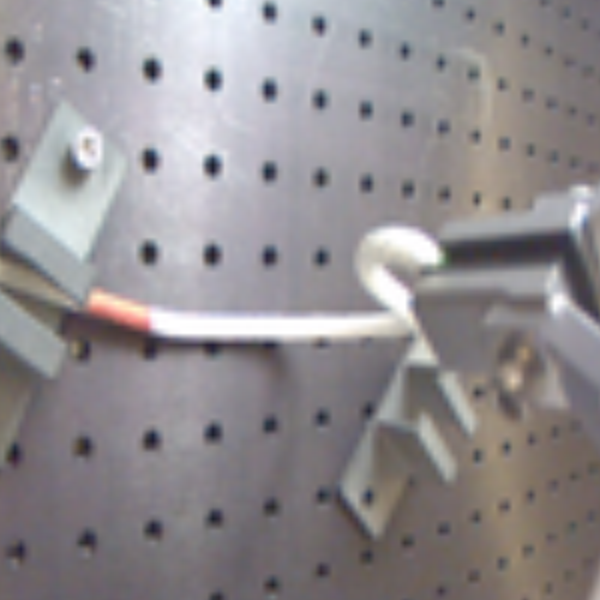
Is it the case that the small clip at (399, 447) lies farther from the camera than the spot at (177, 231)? yes
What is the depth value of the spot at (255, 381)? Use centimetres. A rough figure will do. 24 cm
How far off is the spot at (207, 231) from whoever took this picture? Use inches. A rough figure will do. 9 in
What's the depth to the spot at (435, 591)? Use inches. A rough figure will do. 12 in
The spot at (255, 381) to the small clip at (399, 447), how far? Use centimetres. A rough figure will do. 7 cm
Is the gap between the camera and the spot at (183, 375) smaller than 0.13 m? no
